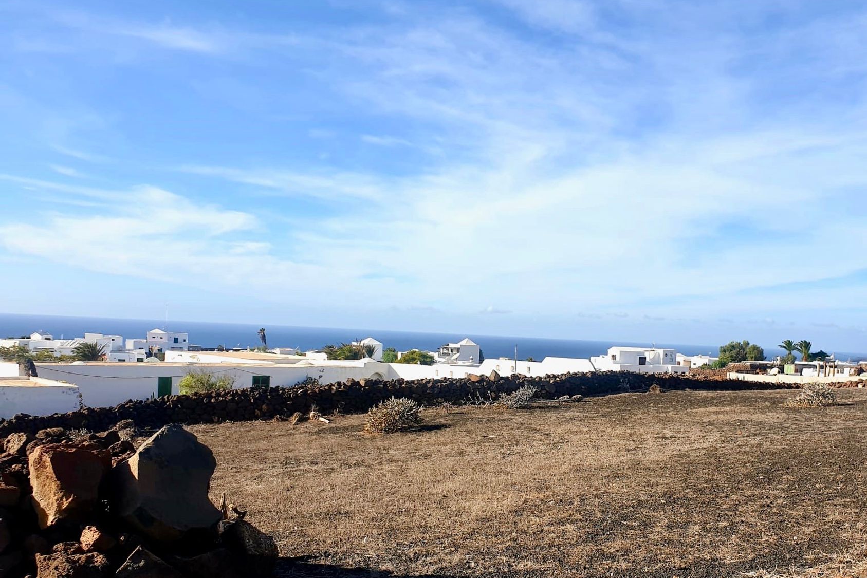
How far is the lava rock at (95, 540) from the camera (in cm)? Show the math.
Edges: (79, 540), (116, 540)
Actual size ≈ 25.1 cm
Size in the image = 116 - 79 = 37 px
Focal length ≈ 710 px
Distance from the camera = focal length · actual size / size in the image = 710 · 25.1 / 37 = 481.6 cm
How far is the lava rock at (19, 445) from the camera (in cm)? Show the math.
Edges: (4, 439), (33, 439)
Actual size ≈ 26.6 cm
Size in the image = 33 - 4 = 29 px
Distance from the camera = focal length · actual size / size in the image = 710 · 26.6 / 29 = 651.2 cm
